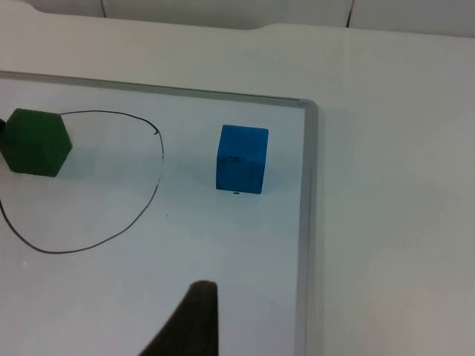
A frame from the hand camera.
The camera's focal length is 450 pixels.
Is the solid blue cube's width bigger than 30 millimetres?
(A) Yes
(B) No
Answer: (A)
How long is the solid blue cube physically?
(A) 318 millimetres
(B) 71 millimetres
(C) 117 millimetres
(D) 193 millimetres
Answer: (B)
